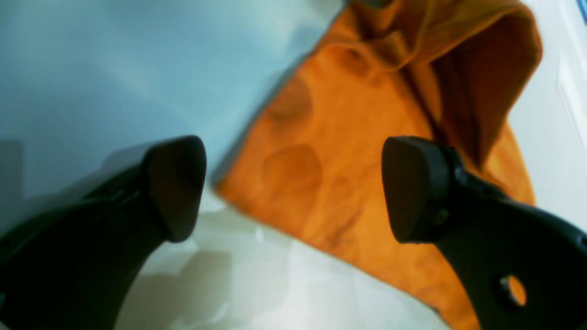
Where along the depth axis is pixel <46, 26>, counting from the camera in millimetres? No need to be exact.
89 mm.
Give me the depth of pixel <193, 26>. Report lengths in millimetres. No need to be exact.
114 mm.
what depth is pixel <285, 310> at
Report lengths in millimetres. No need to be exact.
128 mm.
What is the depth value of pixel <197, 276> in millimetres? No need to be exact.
112 mm.
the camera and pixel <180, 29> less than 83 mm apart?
Nope.
